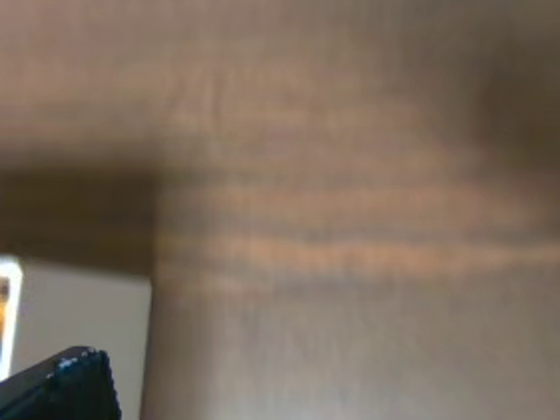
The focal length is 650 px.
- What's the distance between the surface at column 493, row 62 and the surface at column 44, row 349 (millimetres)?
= 226
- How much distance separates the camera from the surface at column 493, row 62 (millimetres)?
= 304
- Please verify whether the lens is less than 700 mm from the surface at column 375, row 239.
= Yes
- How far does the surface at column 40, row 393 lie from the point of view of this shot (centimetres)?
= 8.7
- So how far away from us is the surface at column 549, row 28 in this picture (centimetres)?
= 30.0
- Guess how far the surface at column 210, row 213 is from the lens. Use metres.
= 0.324
